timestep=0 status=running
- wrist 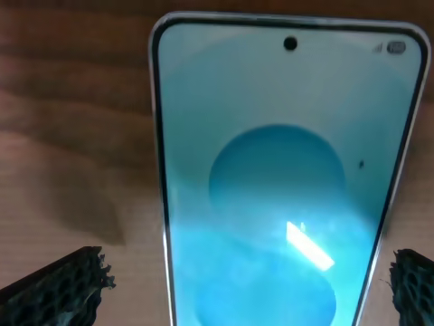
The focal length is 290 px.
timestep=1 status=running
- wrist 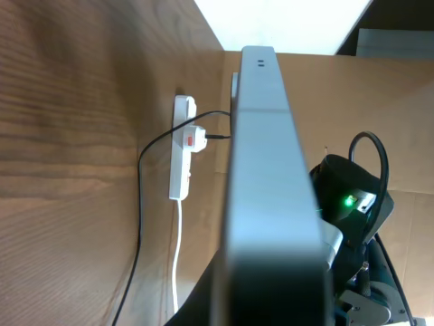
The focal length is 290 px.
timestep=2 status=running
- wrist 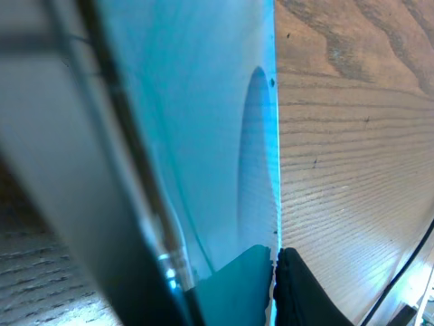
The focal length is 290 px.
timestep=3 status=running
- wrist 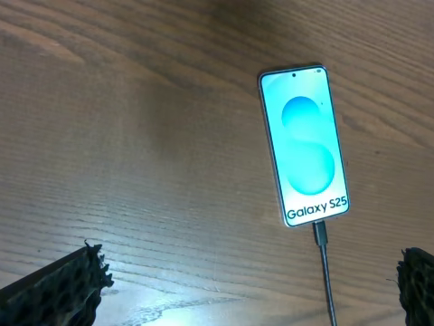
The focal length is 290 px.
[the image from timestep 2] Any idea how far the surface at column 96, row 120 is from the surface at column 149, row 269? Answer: Estimated: 44 mm.
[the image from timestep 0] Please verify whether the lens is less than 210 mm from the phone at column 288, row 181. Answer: yes
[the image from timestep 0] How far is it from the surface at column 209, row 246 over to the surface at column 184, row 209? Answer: I get 15 mm.
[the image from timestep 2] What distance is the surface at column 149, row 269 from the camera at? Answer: Estimated at 83 mm.
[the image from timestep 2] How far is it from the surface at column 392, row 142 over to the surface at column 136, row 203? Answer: Just about 152 mm.
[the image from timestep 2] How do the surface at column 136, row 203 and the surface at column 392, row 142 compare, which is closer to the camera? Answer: the surface at column 136, row 203
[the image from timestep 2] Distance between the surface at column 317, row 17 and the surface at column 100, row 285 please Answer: Just about 98 mm.
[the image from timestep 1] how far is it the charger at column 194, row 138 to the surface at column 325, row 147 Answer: About 534 mm apart.
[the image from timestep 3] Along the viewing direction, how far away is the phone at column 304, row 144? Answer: It's 271 mm away.
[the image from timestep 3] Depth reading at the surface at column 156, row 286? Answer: 261 mm, roughly.
